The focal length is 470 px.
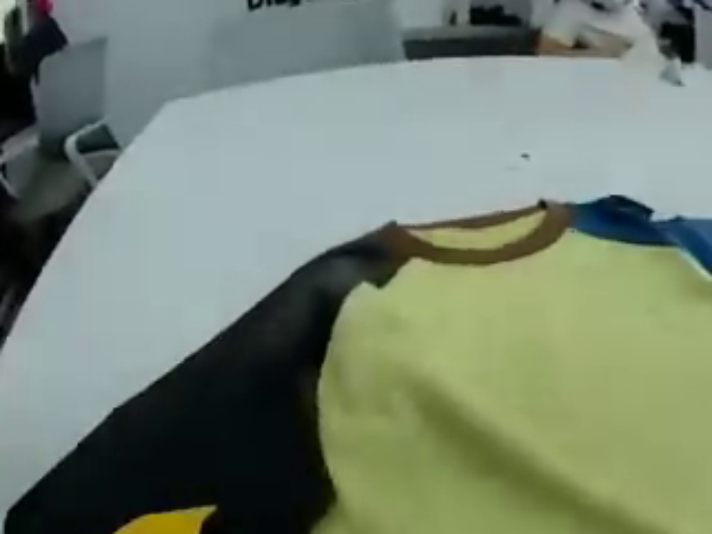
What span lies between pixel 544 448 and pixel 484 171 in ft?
0.997

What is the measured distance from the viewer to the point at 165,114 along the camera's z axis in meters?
0.807

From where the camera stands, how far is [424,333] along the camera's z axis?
24.0cm

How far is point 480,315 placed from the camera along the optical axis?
9.93 inches

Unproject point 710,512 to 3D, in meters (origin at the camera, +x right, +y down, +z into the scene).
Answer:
(0.136, 0.100, 0.128)

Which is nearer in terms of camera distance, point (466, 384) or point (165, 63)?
point (466, 384)

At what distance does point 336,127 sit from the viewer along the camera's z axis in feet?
1.878

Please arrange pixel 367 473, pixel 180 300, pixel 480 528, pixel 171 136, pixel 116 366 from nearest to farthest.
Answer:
pixel 480 528
pixel 367 473
pixel 116 366
pixel 180 300
pixel 171 136

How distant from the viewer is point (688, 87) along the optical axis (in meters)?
0.758

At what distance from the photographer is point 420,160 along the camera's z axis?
0.452 m

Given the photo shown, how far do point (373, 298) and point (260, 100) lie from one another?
2.027 ft

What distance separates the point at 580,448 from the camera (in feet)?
0.558

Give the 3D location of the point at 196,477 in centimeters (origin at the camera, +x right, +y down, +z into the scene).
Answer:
(-7.1, 8.4, 17.5)

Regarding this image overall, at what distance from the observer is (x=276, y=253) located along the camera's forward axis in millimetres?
340

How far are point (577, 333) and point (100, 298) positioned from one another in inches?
13.15

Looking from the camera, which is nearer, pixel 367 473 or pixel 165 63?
pixel 367 473

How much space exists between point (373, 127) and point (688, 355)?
443mm
